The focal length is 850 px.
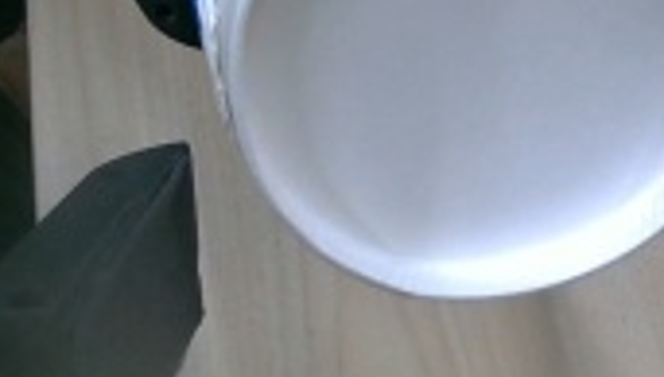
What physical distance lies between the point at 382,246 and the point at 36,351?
1.65 inches

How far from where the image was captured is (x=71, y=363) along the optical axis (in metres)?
0.065

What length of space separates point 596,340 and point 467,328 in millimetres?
25

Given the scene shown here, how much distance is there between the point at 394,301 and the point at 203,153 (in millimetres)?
57

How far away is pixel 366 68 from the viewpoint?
8.5cm

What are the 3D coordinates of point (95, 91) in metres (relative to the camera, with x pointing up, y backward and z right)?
(0.024, -0.209, -0.057)

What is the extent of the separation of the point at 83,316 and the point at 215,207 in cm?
12.7

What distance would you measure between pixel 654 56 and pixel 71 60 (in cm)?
16.0

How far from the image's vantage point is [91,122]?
0.206 meters

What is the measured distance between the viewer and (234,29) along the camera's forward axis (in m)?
0.079

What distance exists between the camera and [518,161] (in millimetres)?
93

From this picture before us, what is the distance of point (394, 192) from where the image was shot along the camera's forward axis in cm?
9.2

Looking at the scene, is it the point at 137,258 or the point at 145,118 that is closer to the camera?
the point at 137,258

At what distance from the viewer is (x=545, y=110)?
91 mm

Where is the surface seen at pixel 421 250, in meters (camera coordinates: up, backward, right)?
(-0.007, -0.097, 0.010)

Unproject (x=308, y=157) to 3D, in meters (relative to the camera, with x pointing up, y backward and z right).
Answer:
(0.003, -0.088, -0.002)

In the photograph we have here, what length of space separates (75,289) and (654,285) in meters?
0.130

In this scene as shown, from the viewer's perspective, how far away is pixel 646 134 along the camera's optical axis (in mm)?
94

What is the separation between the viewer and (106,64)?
211mm
